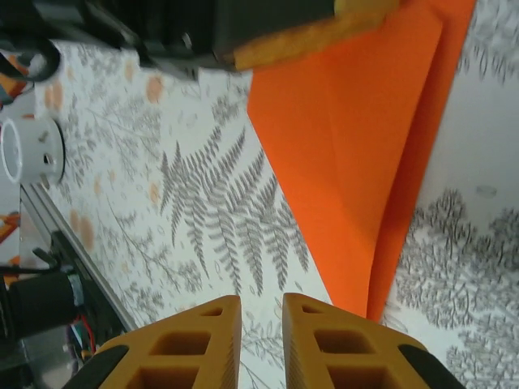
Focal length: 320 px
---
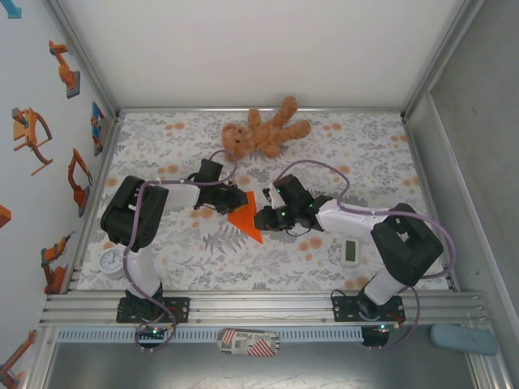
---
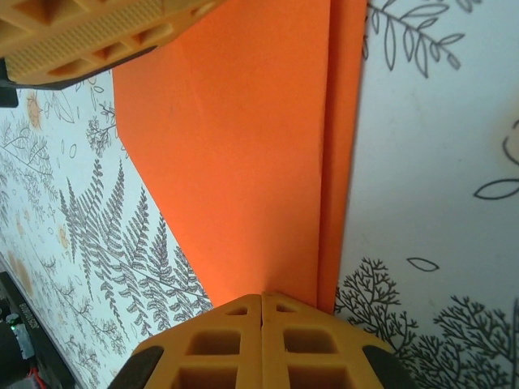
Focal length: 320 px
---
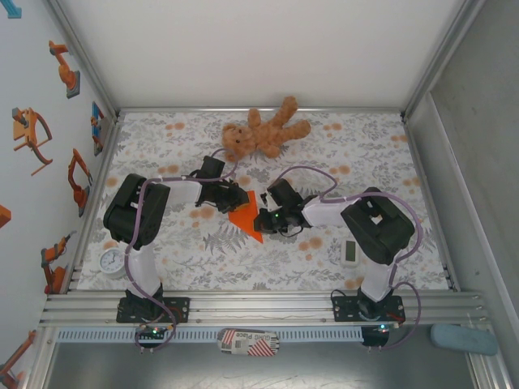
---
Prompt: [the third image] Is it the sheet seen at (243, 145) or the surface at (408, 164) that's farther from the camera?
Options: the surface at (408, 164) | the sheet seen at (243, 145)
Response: the sheet seen at (243, 145)

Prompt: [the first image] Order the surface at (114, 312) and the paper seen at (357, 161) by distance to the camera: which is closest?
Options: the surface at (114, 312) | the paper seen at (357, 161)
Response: the paper seen at (357, 161)

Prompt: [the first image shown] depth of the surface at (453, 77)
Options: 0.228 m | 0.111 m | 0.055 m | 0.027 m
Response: 0.111 m

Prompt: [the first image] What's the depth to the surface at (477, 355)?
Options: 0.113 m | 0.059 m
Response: 0.113 m

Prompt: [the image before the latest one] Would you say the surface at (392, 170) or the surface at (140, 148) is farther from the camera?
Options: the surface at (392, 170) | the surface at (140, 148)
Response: the surface at (140, 148)

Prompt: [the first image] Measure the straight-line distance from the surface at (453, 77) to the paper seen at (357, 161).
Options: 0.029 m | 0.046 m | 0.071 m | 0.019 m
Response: 0.046 m

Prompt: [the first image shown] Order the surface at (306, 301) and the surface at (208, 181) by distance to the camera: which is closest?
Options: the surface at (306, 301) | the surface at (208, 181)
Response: the surface at (306, 301)

